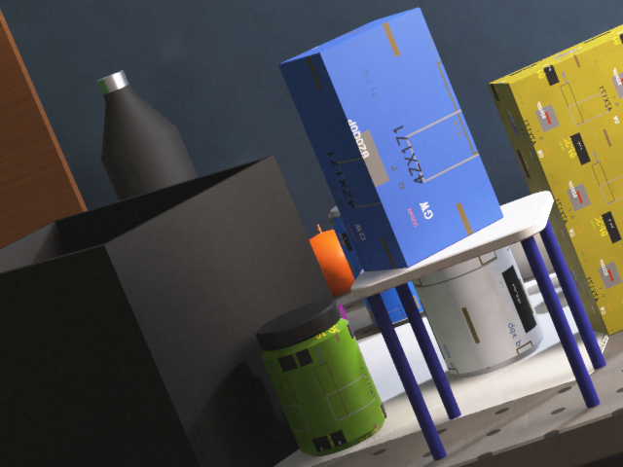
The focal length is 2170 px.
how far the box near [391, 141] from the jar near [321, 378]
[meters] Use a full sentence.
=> As the crow flies, the box near [391, 141] to the jar near [321, 378] is 0.23 m.
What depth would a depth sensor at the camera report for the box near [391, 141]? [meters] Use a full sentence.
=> The range from the camera to the box near [391, 141] is 1.52 m.
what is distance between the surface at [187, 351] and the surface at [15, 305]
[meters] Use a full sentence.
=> Measured in 3D, the distance from the surface at [187, 351] to the surface at [15, 305] is 0.16 m.
